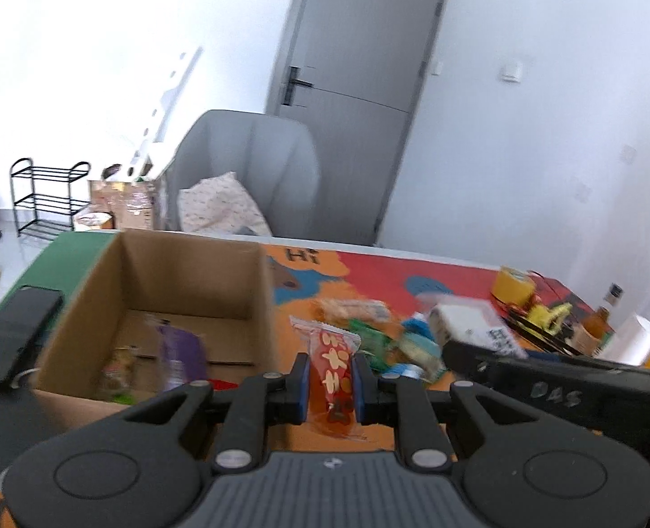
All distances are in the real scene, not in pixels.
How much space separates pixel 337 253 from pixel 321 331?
0.430 m

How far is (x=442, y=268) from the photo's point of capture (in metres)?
0.631

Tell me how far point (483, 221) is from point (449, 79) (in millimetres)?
870

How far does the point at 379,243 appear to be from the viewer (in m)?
2.227

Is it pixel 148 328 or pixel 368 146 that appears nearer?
pixel 148 328

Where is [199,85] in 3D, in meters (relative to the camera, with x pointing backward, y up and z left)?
(-1.592, 1.007, 0.703)

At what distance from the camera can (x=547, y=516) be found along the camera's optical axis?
3.4 cm

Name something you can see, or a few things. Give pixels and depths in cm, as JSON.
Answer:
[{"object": "orange mat", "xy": [373, 438], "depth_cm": 27.0}, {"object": "red snack packet", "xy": [334, 366], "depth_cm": 13.7}, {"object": "cardboard box", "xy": [242, 304], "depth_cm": 35.5}, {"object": "purple packet", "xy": [181, 353], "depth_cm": 25.1}]

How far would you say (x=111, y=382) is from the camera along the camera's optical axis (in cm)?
21.9

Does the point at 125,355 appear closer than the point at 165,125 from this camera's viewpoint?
Yes

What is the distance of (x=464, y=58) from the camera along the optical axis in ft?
4.480

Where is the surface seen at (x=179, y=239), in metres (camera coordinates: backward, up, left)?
(-0.308, 0.026, 0.144)

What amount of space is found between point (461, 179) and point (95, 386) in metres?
1.521

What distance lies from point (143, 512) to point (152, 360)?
0.281 m

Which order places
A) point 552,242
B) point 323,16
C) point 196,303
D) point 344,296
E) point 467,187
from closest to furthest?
point 196,303, point 344,296, point 552,242, point 467,187, point 323,16

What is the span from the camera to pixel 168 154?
166.5 centimetres

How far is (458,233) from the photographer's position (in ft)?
4.591

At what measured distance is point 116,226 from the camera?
1.573 metres
